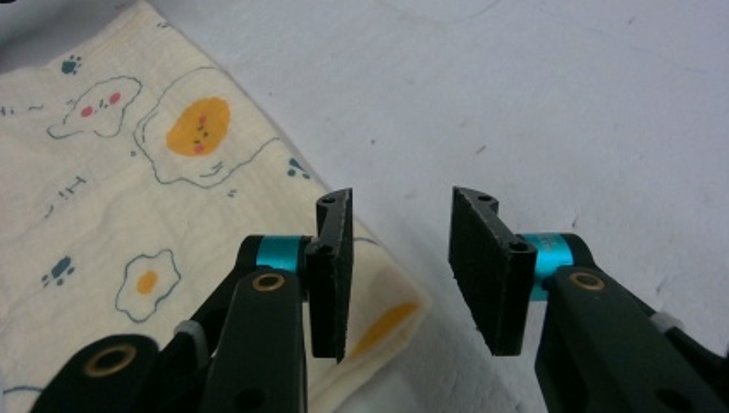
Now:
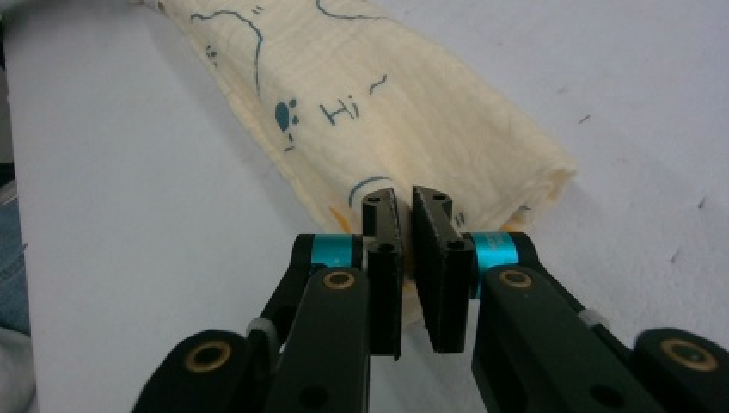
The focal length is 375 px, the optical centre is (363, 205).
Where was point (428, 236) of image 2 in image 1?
on the gripper
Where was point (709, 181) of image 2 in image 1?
[580, 202]
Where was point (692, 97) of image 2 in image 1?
[568, 127]
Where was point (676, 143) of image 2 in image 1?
[556, 169]
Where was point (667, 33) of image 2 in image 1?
[550, 72]
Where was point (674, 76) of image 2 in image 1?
[555, 109]
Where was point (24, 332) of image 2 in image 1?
out of view
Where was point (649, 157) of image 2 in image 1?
[533, 182]
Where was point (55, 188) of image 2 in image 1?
out of view
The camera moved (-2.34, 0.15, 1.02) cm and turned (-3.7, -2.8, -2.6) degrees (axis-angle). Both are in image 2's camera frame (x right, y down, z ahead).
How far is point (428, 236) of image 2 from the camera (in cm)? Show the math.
In image 1: it moves with the camera, so can't triangulate
Depth ≈ 8.5 cm
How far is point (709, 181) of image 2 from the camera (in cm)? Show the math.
In image 1: (580, 202)
Lens distortion: small
With the camera's turn undone = (580, 202) rotated by (3.7, 2.8, 2.6) degrees = (606, 188)
Disparity in x = 606 - 709 = -103 px
Pixels from centre = 606 - 363 = 243 px
Depth = (focal length * move right - pixels from centre * move ahead) / disparity = (375 * (-2.34) - 243 * 1.02) / (-103) = (-877.5 - 247.86) / (-103) = -1125.36 / (-103) = 10.9 cm
